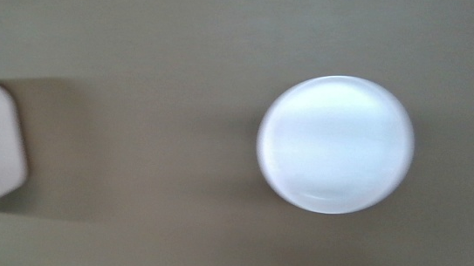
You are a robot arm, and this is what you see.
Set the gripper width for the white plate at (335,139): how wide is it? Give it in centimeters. 20
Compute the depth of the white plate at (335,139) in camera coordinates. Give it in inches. 18
